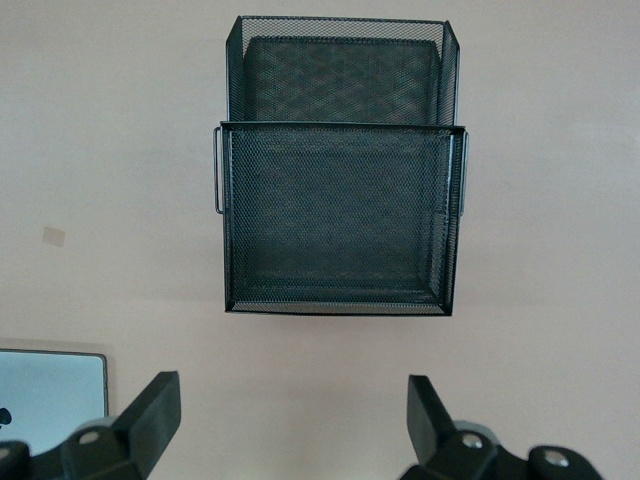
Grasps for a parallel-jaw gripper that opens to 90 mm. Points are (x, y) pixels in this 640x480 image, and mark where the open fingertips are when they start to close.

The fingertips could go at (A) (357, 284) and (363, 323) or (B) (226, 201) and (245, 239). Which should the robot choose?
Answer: A

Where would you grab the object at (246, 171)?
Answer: [[353, 322], [359, 284]]

